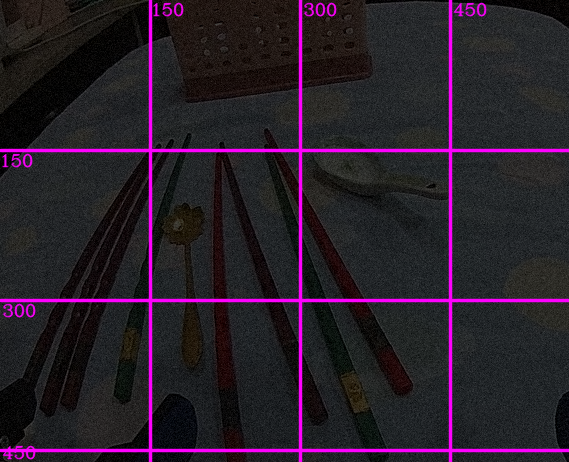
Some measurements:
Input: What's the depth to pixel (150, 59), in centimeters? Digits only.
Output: 59.7
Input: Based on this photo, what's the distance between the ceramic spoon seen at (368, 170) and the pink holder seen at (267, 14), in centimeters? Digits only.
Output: 18.6
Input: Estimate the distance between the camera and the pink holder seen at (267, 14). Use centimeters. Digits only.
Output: 36.0
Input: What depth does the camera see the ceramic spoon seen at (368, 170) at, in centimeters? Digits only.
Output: 28.0
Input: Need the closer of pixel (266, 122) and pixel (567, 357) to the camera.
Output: pixel (567, 357)
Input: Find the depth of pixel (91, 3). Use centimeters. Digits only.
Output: 89.9
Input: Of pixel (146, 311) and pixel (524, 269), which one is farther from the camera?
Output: pixel (146, 311)
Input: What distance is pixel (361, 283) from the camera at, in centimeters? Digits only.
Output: 21.6
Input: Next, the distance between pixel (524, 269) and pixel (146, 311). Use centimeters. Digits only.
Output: 20.0
